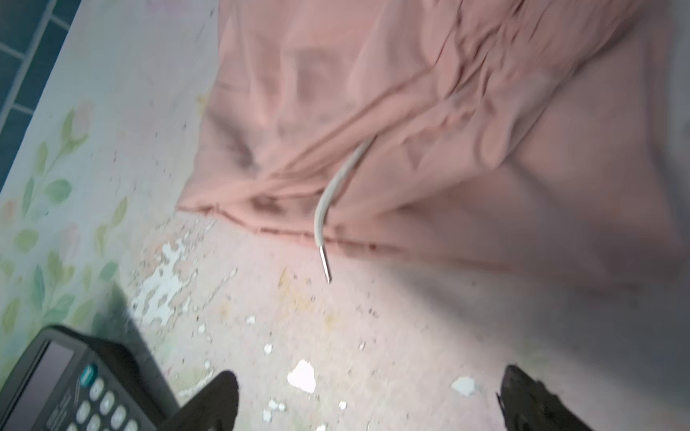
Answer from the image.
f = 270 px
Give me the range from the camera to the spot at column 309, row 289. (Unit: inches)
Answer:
Roughly 7.2 in.
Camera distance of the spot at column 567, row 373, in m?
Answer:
Roughly 0.121 m.
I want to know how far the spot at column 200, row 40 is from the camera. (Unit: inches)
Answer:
Roughly 10.6 in.
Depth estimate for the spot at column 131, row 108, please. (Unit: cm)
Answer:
Roughly 29.7 cm.
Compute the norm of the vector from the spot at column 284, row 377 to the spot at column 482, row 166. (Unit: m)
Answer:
Roughly 0.177 m.
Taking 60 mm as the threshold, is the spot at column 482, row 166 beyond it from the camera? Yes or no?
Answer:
Yes.
